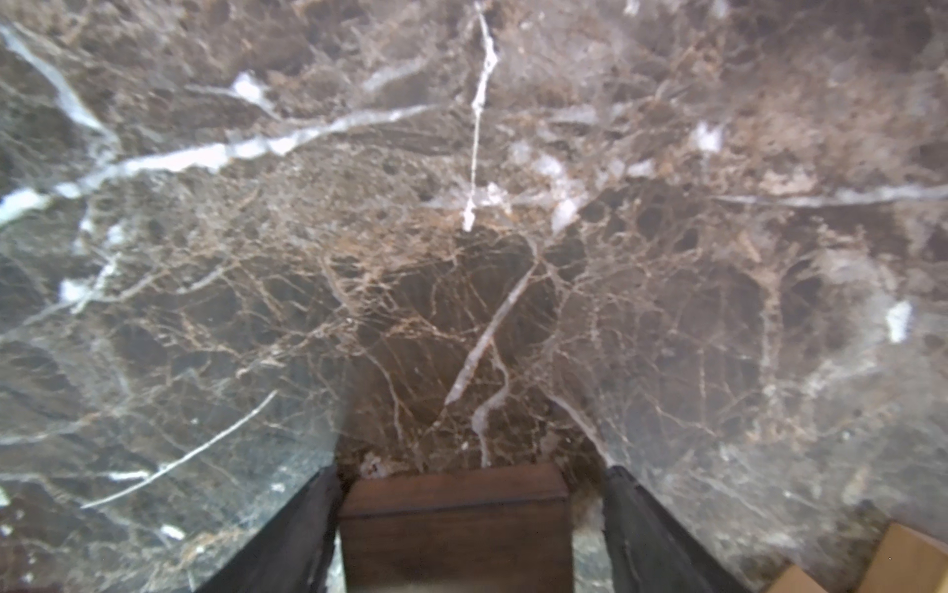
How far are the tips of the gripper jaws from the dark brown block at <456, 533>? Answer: 1.3 centimeters
